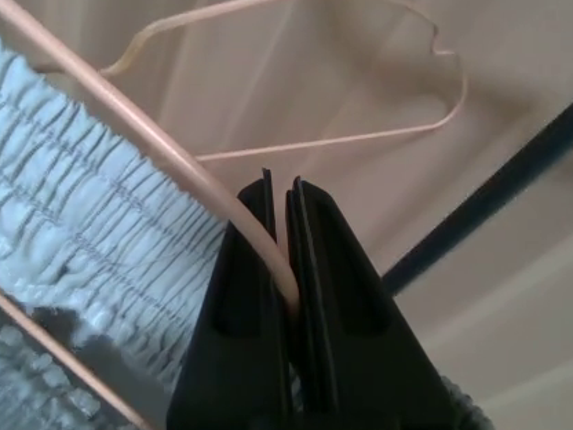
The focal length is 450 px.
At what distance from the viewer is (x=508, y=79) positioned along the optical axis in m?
0.448

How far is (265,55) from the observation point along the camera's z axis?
0.462 metres

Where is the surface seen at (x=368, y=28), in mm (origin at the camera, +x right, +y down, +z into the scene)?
(75, -175, 429)

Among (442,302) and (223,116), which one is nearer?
(223,116)

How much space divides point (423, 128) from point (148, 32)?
11.92 inches

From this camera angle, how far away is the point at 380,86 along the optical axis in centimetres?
46.9

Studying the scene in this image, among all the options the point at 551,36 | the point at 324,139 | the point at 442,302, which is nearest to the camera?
the point at 551,36

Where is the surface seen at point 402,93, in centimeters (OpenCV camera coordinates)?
(11.7, -12.4, 47.1)

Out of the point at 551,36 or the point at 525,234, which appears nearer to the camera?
the point at 551,36

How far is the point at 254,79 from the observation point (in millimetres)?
483

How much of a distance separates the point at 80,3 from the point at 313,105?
0.874 feet

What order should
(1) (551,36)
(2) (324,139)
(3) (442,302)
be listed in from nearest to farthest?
(1) (551,36) → (2) (324,139) → (3) (442,302)

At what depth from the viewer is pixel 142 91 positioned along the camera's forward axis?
511mm

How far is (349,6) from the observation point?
41.6cm

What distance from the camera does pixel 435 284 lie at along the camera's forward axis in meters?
0.707

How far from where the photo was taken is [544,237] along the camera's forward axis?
0.607 metres

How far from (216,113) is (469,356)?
0.610 m

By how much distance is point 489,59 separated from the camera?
17.16 inches

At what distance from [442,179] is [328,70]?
19.7 cm

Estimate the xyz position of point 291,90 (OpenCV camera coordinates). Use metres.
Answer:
(0.004, -0.134, 0.488)

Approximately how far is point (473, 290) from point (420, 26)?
1.414 feet

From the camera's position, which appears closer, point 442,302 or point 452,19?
point 452,19

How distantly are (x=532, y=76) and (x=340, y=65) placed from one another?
17.9 centimetres
